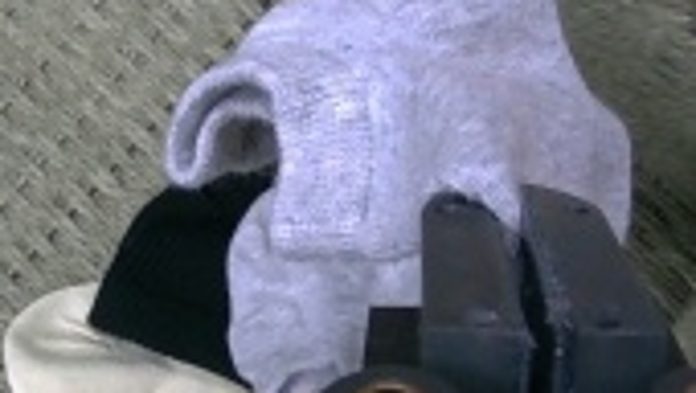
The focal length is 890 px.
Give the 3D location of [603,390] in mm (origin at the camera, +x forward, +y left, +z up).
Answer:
(77, -23, -17)

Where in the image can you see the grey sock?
(411, 153)

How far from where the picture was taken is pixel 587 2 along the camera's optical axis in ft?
0.776

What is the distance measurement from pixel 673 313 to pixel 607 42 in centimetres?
10.1

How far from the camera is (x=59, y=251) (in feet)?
1.072

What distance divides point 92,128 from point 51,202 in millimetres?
30

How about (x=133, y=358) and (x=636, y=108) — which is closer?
(x=636, y=108)

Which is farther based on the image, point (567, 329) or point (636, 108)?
point (636, 108)

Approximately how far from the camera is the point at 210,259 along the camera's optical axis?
0.964ft

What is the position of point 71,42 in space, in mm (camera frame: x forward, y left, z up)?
(342, 102, 57)

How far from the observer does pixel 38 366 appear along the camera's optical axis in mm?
284

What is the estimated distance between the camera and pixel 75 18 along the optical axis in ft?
1.126

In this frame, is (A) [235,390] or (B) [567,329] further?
(A) [235,390]

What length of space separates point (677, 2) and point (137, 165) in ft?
0.656

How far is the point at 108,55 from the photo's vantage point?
0.339 meters

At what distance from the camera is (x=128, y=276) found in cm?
29.7

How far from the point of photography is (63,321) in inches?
12.01

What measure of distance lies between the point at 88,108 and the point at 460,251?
0.267 meters
